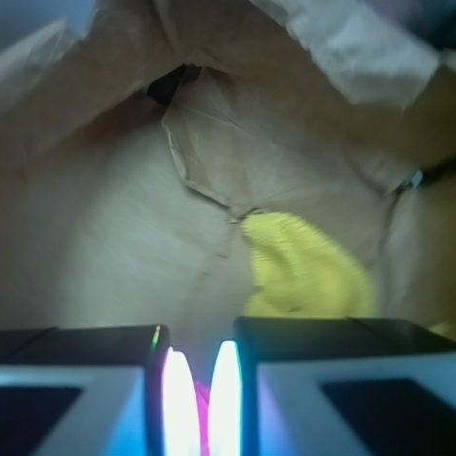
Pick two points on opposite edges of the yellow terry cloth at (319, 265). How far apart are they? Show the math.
True size ≈ 5.6 cm
Edges: (252, 265), (361, 265)
Apparent size = 361 − 252 = 109 px
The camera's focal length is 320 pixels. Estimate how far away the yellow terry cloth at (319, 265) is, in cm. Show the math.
Distance = focal length × true size / apparent size = 320 × 5.6 / 109 = 16.4 cm
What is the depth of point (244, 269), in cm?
18.0
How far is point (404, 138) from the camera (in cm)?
15.2
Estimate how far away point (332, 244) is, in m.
0.160
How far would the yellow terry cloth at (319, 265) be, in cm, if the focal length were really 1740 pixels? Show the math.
Distance = focal length × true size / apparent size = 1740 × 5.6 / 109 = 89.4 cm
